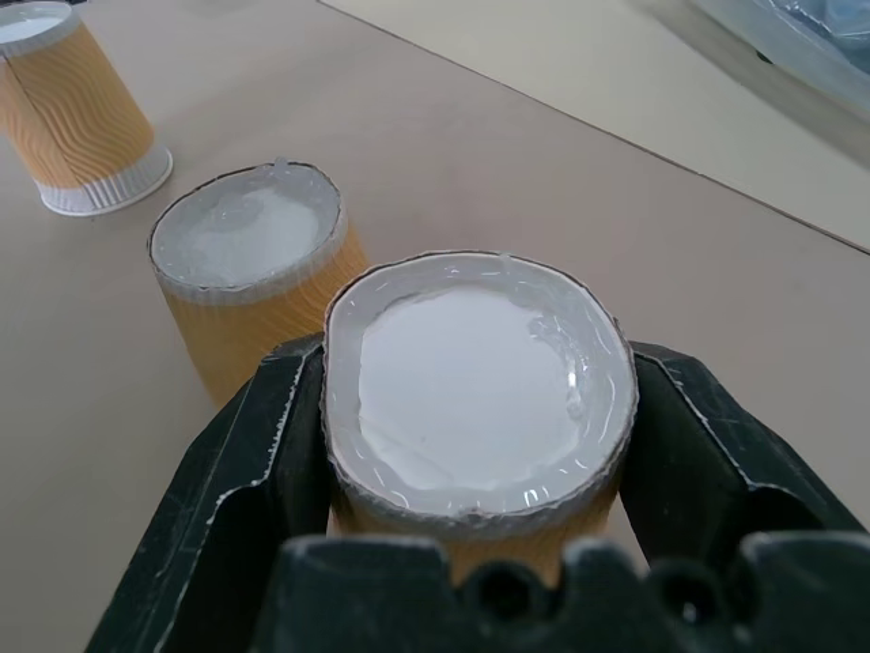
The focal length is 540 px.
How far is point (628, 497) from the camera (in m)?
0.09
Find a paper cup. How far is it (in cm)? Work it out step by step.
Location: (252, 255)
Edge pixels: (172, 314), (350, 225)
Apparent size = √((350 - 172)² + (314 - 225)²) = 199 px
Physical size ≈ 5.4 cm
Distance from the camera = focal length × physical size / apparent size = 540 × 5.4 / 199 = 14.7 cm
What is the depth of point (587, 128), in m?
0.32
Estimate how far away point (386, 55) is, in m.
0.40
